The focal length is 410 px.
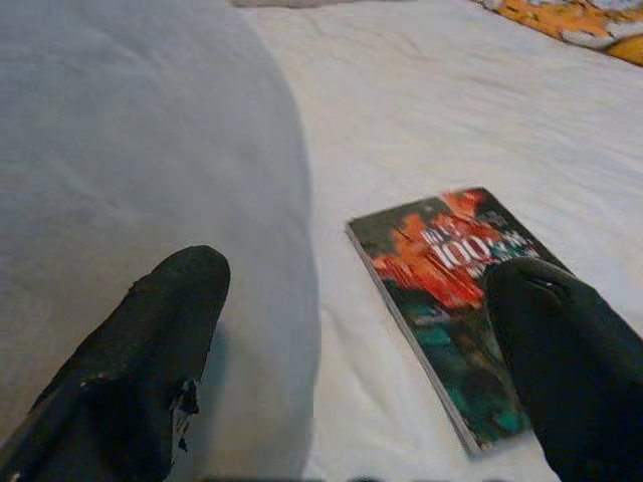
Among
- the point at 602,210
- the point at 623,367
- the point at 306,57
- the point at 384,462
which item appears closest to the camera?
the point at 623,367

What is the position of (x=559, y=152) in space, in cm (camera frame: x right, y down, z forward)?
(28.5, -10.8, 50.3)

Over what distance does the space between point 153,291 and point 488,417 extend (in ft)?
0.774

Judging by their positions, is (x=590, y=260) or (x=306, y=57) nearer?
(x=590, y=260)

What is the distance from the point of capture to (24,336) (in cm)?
8.8

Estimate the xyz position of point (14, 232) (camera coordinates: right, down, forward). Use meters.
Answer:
(-0.074, -0.002, 0.097)

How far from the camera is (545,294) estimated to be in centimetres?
7.9

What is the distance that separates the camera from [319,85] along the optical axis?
0.637 meters

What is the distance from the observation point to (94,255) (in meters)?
0.107

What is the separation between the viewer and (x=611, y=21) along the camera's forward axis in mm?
893

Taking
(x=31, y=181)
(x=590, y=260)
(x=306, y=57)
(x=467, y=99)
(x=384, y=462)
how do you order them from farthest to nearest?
(x=306, y=57) > (x=467, y=99) > (x=590, y=260) > (x=384, y=462) > (x=31, y=181)

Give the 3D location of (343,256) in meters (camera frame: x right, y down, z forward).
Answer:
(0.014, 0.014, 0.354)

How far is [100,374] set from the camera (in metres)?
0.058

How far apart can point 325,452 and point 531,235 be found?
0.252 m

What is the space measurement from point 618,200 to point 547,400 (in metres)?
0.452

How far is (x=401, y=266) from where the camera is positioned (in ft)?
1.098

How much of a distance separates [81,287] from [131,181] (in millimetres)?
41

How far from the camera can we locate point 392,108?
1.908 feet

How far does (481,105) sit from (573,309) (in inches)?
23.37

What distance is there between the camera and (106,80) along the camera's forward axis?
149 millimetres

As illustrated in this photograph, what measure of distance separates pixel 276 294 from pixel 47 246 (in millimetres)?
84

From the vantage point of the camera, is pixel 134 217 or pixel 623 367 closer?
pixel 623 367

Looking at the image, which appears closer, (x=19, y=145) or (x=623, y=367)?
(x=623, y=367)
